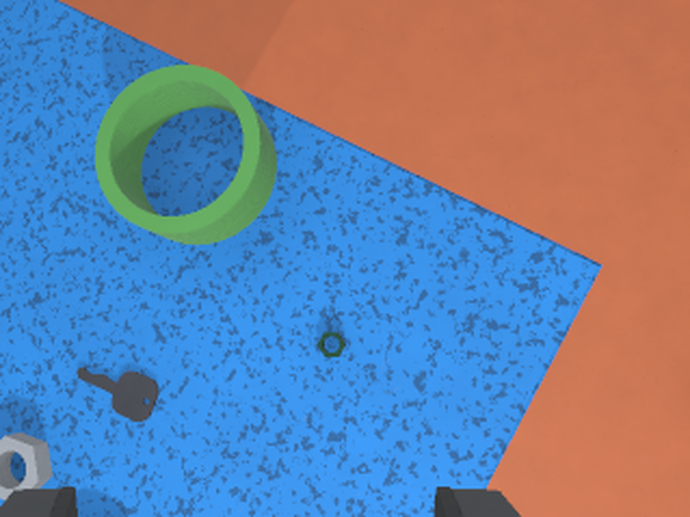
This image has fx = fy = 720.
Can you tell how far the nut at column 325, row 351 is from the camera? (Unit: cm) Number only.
39.6
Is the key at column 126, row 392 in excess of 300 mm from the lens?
yes
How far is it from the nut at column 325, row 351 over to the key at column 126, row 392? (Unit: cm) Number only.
11.7
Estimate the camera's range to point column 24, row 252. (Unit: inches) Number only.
16.7
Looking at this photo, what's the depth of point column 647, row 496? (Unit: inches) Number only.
48.5
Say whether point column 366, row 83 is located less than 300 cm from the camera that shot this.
yes
